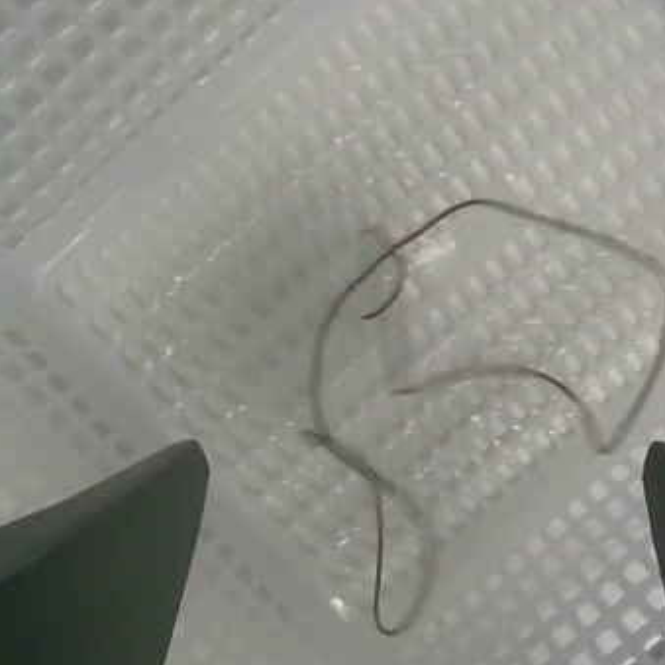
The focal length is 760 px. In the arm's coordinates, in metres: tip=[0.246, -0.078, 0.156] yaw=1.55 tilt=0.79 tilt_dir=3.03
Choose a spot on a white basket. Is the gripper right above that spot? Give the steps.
White basket: pixel (106, 134)
Where the gripper would land: (384, 383)
Error right in the image ≈ -0.094 m
Error up in the image ≈ 0.088 m
Image right, in the arm's axes = (cos(yaw), sin(yaw)) = (cos(1.55), sin(1.55)) = (0.021, 1.000)
Image up, in the arm's axes = (-sin(yaw), cos(yaw)) = (-1.000, 0.021)
Move = error right · image right + error up · image up = -0.094 · (0.021, 1.000) + 0.088 · (-1.000, 0.021) = (-0.090, -0.092) m
New position = tip + move = (0.246, -0.078) + (-0.090, -0.092) = (0.156, -0.170) m
Length of the move = √((-0.090)² + (-0.092)²) = 0.129 m
Lined up (within 0.02 m)? 0.129 ≥ 0.02, so no
